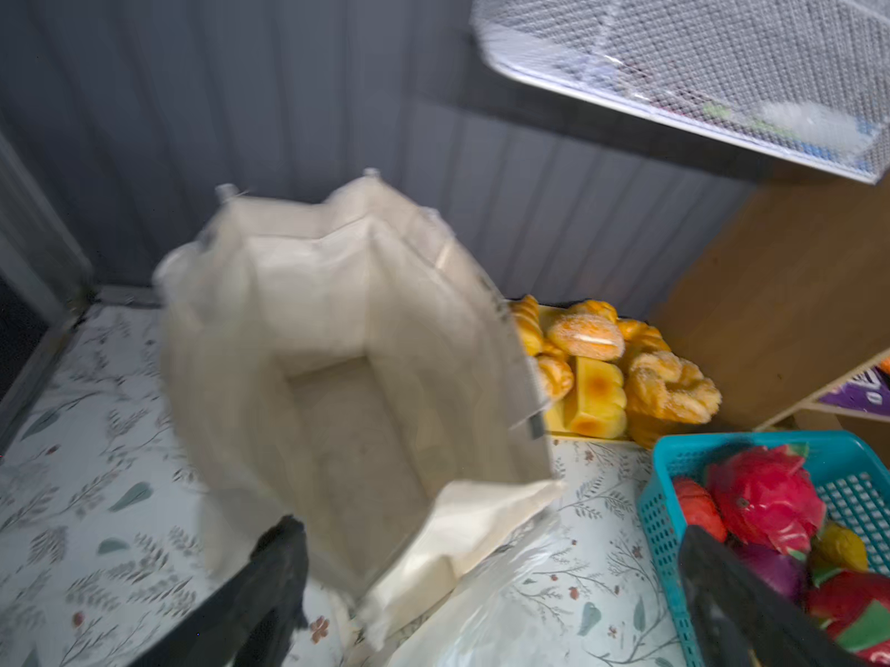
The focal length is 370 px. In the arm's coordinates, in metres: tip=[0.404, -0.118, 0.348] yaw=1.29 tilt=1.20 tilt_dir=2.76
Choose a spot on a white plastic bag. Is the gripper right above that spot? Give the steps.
White plastic bag: at (354, 404)
Where the gripper would land: (392, 649)
Offset right in the image ≈ -0.080 m
Offset up in the image ≈ 0.216 m
Image right, in the arm's axes = (cos(yaw), sin(yaw)) = (cos(1.29), sin(1.29)) = (0.277, 0.961)
Image up, in the arm's axes = (-sin(yaw), cos(yaw)) = (-0.961, 0.277)
Move = offset right × image right + offset up × image up = -0.080 × (0.277, 0.961) + 0.216 × (-0.961, 0.277) = (-0.230, -0.017) m
New position = tip + move = (0.404, -0.118) + (-0.230, -0.017) = (0.174, -0.135) m
Distance to move = √((-0.230)² + (-0.017)²) = 0.231 m
Lined up (within 0.02 m)? 0.231 ≥ 0.02, so no
